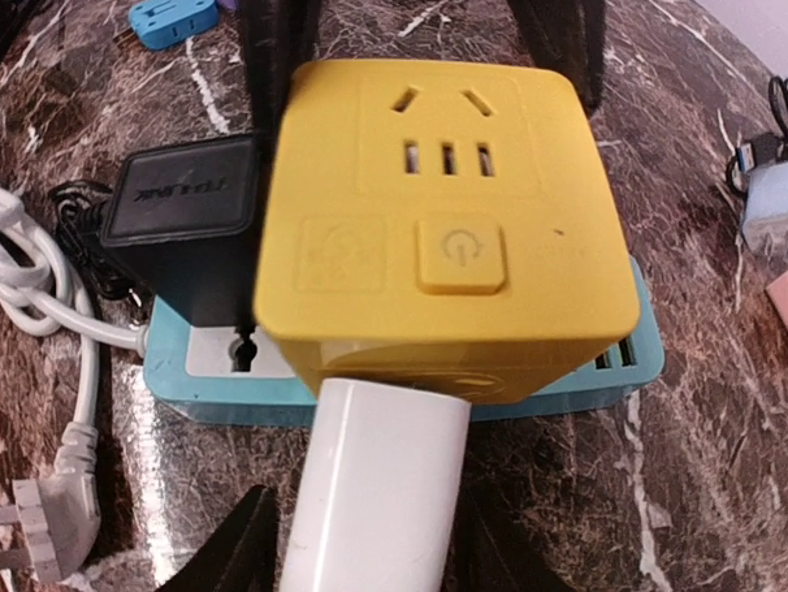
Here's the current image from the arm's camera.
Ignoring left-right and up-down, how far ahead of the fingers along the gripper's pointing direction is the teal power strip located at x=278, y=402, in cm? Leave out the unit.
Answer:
2.6
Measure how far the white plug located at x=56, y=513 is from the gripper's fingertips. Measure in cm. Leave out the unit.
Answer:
9.6
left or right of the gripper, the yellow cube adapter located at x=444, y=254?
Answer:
right
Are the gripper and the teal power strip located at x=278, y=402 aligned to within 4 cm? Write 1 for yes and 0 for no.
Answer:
1
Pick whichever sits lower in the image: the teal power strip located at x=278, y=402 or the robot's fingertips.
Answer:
the robot's fingertips
